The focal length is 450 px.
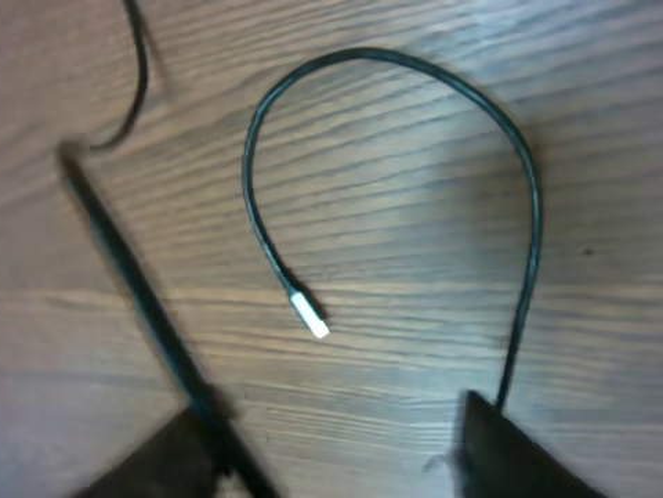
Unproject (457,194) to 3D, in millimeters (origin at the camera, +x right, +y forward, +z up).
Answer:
(62, 216, 27)

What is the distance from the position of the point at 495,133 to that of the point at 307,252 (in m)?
0.118

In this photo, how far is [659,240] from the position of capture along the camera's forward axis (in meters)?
0.191

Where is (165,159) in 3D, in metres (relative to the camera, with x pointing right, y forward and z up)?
(-0.099, 0.272, 0.053)

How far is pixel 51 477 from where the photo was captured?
439mm

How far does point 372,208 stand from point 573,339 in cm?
12.1

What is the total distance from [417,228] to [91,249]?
0.229m

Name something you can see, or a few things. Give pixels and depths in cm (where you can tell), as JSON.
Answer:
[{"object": "looped cable", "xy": [390, 60]}, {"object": "silvery plug", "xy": [311, 318], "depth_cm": 26.6}]

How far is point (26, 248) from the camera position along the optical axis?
0.342m

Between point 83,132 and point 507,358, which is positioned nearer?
point 507,358

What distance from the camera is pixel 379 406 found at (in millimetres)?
274

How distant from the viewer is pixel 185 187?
0.895ft

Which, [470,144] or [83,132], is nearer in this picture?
[470,144]

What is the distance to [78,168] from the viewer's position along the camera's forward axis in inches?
11.76

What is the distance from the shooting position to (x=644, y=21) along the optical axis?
169mm

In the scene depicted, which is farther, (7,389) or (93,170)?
(7,389)

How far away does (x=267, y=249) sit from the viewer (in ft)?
0.867

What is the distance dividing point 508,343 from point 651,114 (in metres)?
0.124
